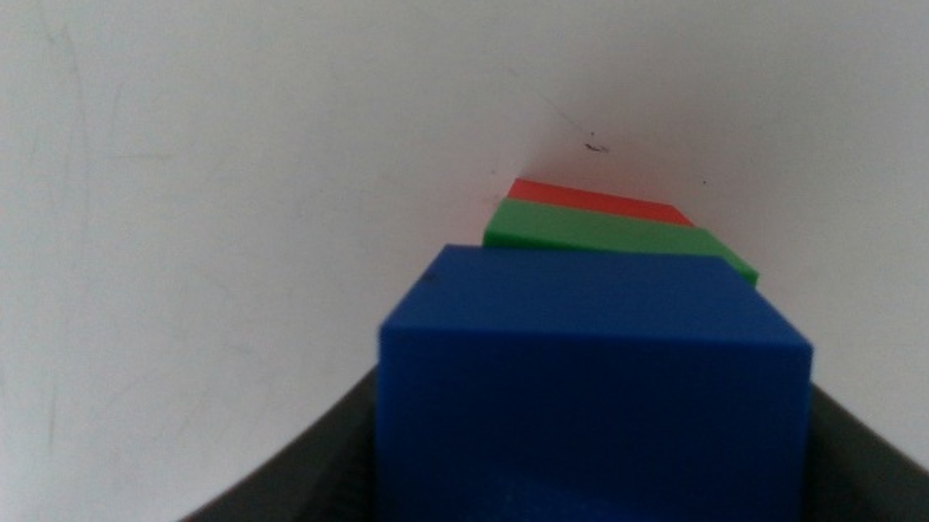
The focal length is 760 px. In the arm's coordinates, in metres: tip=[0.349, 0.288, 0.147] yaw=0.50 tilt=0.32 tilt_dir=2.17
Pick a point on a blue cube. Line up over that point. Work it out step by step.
Blue cube: at (597, 371)
Where the gripper would land: (573, 428)
Offset right in the image ≈ 0.003 m
Offset up in the image ≈ 0.016 m
Image right, in the arm's axes = (cos(yaw), sin(yaw)) = (cos(0.50), sin(0.50)) = (0.878, 0.479)
Image up, in the arm's axes = (-sin(yaw), cos(yaw)) = (-0.479, 0.878)
Move = offset right * image right + offset up * image up = 0.003 * (0.878, 0.479) + 0.016 * (-0.479, 0.878) = (-0.005, 0.015) m
New position = tip + move = (0.349, 0.288) + (-0.005, 0.015) = (0.344, 0.303) m
Length of the move = sqrt((-0.005)^2 + 0.015^2) = 0.016 m
Lined up before moving (within 0.02 m)? 0.016 < 0.02, so yes
